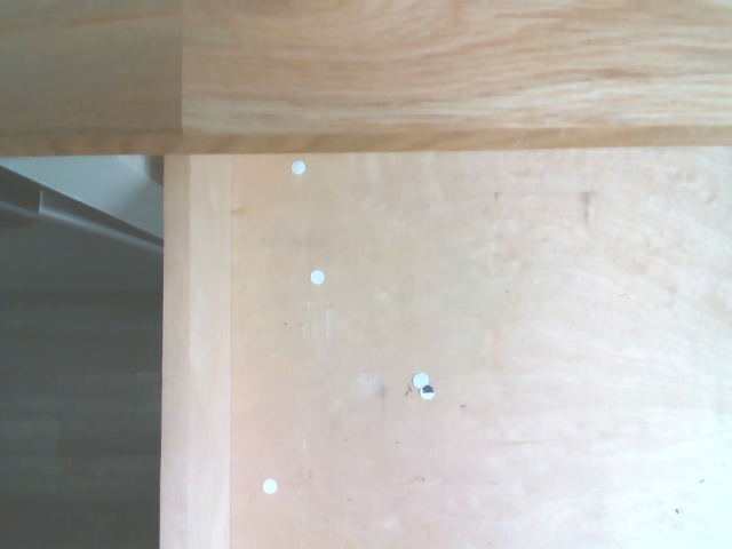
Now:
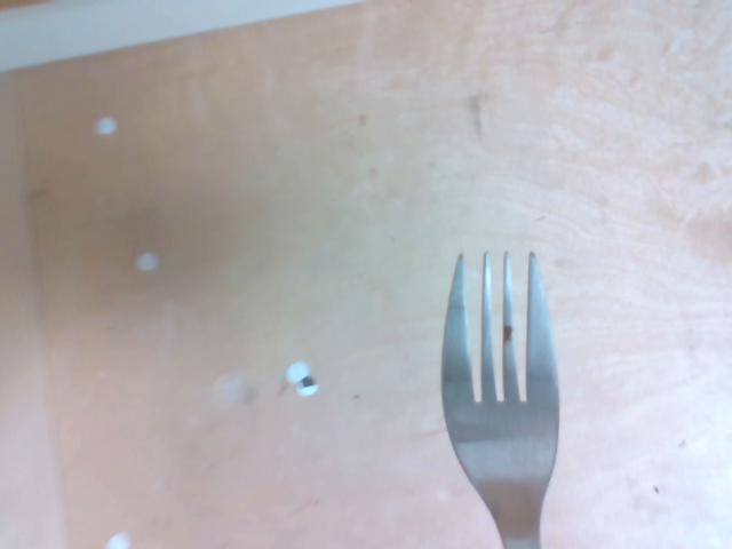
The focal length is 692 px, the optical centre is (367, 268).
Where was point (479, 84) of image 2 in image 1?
[592, 183]
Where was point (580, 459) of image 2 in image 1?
[624, 480]
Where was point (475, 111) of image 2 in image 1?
[585, 203]
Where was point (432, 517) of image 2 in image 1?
[507, 505]
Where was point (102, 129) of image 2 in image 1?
[295, 170]
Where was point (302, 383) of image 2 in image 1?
[423, 389]
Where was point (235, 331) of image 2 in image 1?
[377, 341]
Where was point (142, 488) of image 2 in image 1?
[291, 448]
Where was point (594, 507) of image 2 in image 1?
[629, 517]
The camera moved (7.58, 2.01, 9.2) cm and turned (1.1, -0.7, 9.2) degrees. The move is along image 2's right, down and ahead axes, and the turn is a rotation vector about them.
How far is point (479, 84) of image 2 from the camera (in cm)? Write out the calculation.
In image 1: (592, 183)
Lens distortion: small
With the camera's turn undone = (592, 183) rotated by (-1.1, 0.7, -9.2) degrees = (585, 161)
Shift in x = 585 - 479 = 106 px
Pixels from centre = 585 - 367 = 218 px
Depth = (focal length × move right - pixels from centre × move ahead) / shift = (692 × 7.58 - 218 × 9.2) / 106 = (5245.36 - 2005.6) / 106 = 3239.76 / 106 = 30.6 cm
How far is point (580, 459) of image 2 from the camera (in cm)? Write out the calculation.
In image 1: (624, 480)
Lens distortion: small
With the camera's turn undone = (624, 480) rotated by (-1.1, 0.7, -9.2) degrees = (667, 451)
Shift in x = 667 - 580 = 87 px
Pixels from centre = 667 - 367 = 300 px
Depth = (focal length × move right - pixels from centre × move ahead) / shift = (692 × 7.58 - 300 × 9.2) / 87 = (5245.36 - 2760) / 87 = 2485.36 / 87 = 28.6 cm
